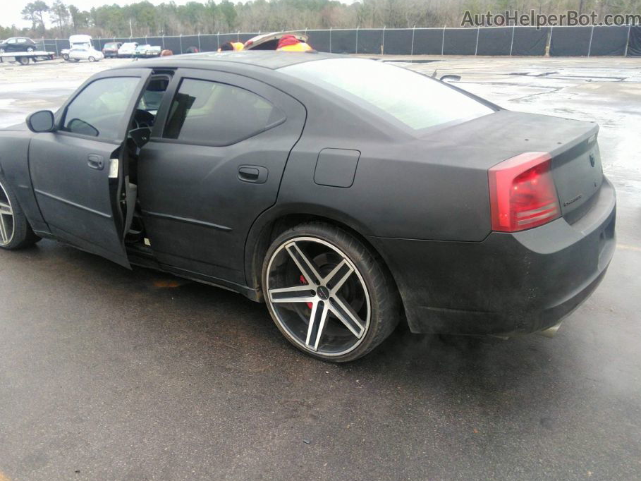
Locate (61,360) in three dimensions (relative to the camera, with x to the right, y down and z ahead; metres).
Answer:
(-1.48, 0.68, 3.12)

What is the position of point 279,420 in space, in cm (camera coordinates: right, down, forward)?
(-19, 85, 261)

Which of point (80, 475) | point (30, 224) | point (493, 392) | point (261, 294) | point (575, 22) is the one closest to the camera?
point (80, 475)

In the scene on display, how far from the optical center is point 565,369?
2.97 metres

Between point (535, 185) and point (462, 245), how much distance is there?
1.35 ft

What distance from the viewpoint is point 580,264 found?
101 inches

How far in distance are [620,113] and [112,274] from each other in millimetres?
11296

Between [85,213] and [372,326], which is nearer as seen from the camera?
[372,326]

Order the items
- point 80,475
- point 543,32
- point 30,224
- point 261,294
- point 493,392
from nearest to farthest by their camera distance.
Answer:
1. point 80,475
2. point 493,392
3. point 261,294
4. point 30,224
5. point 543,32

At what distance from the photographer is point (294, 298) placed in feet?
10.2

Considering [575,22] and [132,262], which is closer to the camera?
[132,262]

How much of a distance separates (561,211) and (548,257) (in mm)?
289

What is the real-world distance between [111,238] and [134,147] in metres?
0.62

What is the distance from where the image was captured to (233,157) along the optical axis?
308 cm

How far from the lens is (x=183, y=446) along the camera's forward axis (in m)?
2.43

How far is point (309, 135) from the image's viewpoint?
289 centimetres

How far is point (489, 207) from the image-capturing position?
237 cm

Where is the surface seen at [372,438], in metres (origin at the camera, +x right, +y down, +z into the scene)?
(0.24, 0.89, 2.49)

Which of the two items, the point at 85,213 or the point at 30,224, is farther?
the point at 30,224

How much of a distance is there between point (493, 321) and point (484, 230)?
449mm

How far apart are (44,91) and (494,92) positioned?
1514cm

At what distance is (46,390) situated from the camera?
2.84 m

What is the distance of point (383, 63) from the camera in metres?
3.96
